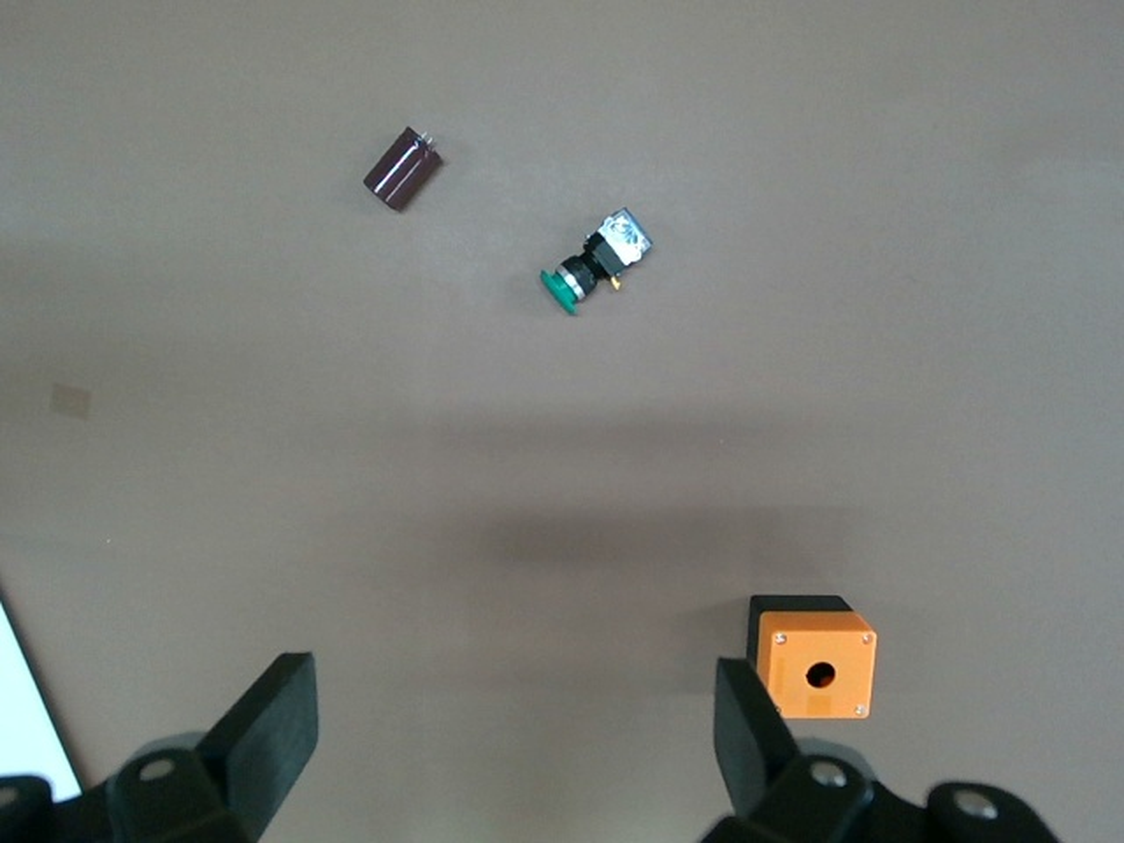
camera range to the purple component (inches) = 19
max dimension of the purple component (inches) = 2
